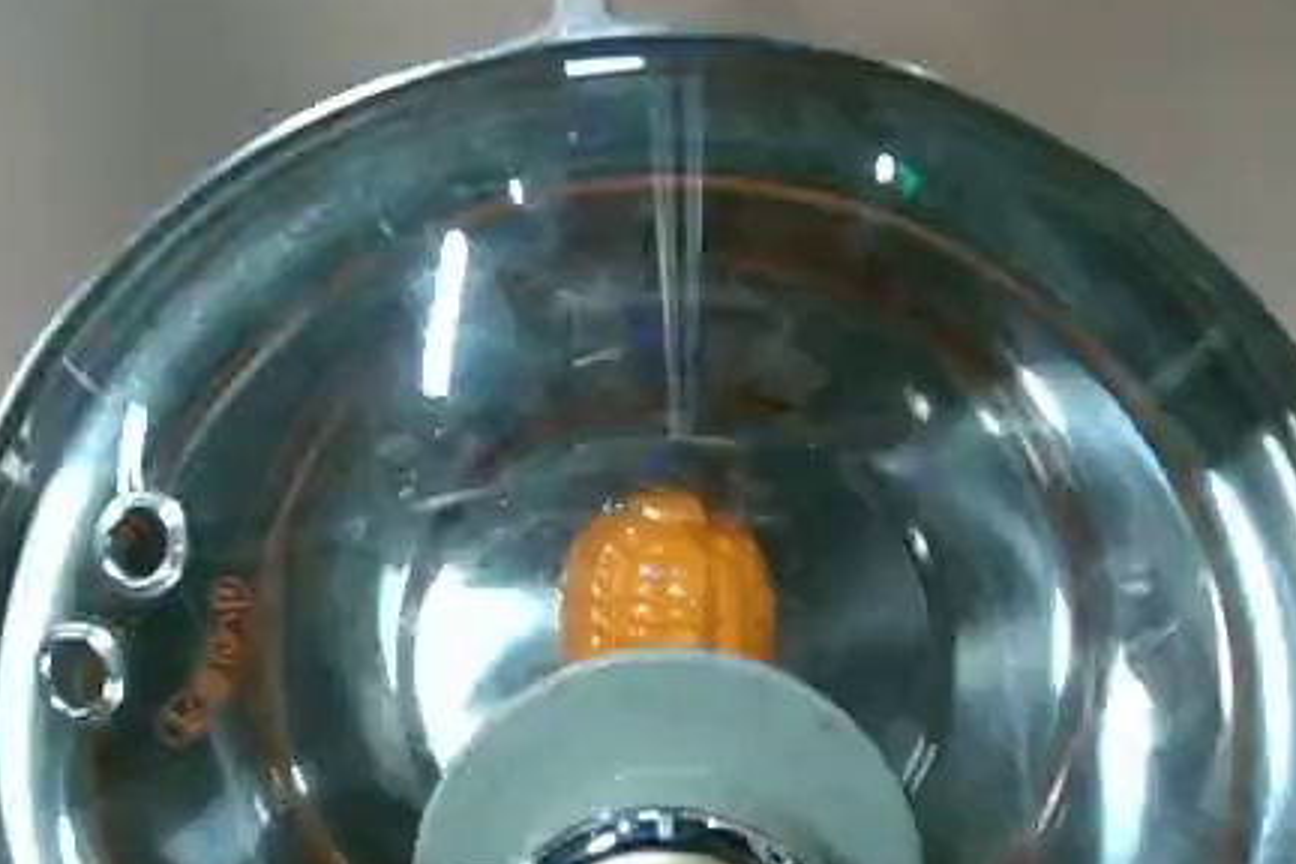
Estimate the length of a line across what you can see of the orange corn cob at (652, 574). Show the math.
Physical size ≈ 4.0 cm
Endpoints: (565, 574), (769, 574)
Size in pixels = 769 - 565 = 204 px
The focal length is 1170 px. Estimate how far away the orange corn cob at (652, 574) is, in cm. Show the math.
Distance from the camera = focal length × physical size / size in pixels = 1170 × 4.0 / 204 = 22.9 cm
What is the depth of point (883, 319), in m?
0.198
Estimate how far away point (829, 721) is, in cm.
14.9
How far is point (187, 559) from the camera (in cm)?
19.4
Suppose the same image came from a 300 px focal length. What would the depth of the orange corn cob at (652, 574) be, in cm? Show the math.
Distance from the camera = focal length × physical size / size in pixels = 300 × 4.0 / 204 = 5.9 cm
